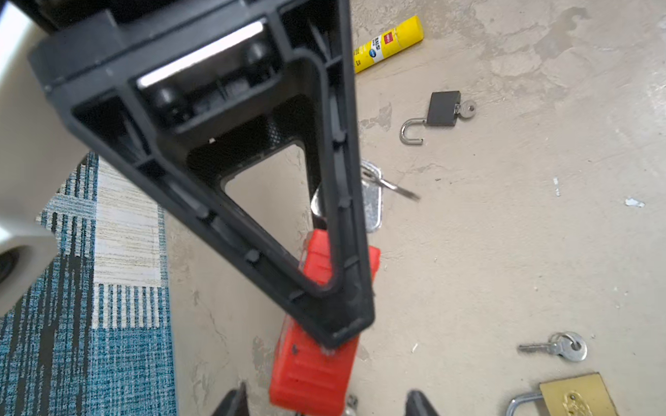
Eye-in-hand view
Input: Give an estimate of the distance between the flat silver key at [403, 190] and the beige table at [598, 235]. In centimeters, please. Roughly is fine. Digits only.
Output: 17
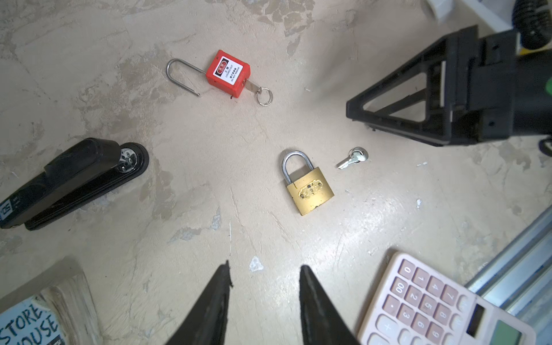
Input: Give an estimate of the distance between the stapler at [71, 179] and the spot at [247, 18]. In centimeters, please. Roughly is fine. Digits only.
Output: 28
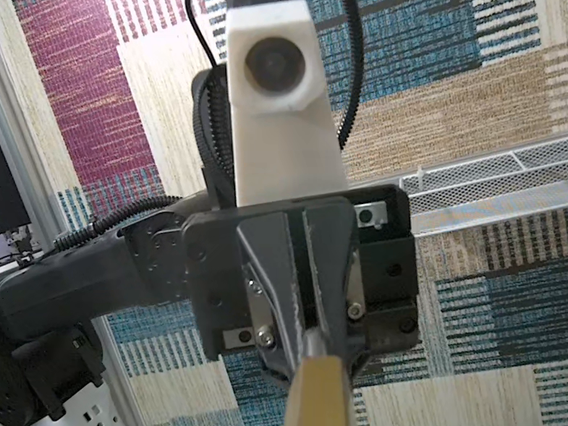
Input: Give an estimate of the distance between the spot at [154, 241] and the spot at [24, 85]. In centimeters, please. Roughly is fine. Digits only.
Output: 56
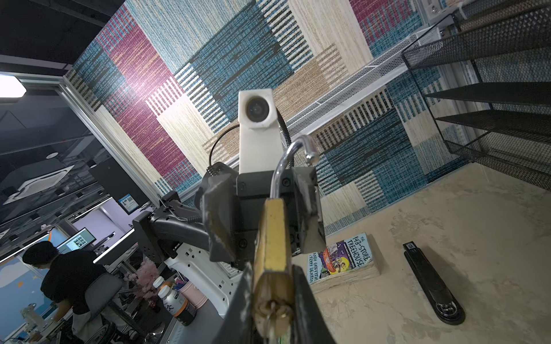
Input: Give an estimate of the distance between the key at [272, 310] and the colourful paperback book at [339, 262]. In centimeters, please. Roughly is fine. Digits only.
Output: 55
